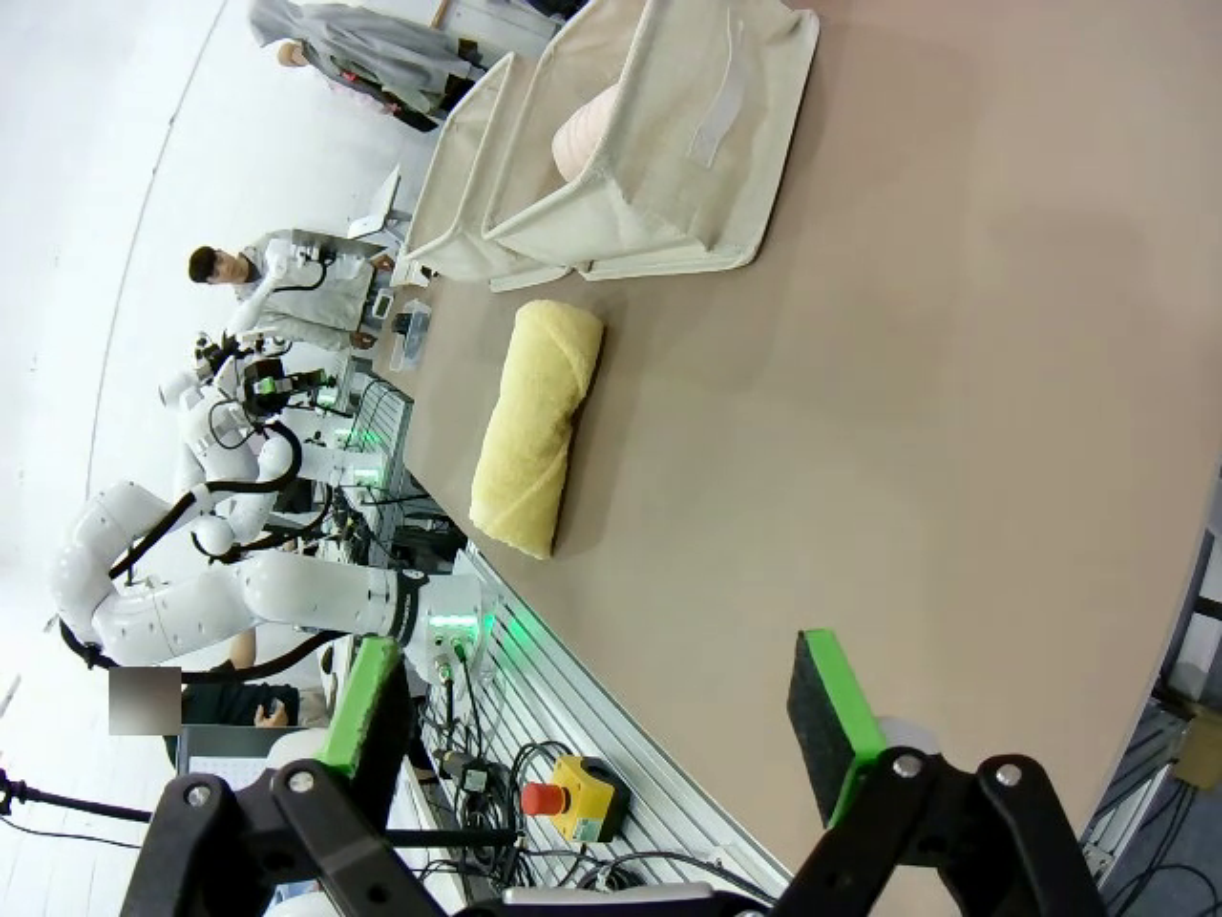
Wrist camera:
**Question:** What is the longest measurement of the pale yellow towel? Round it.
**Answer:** 21 cm

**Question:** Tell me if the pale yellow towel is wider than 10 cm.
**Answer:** no

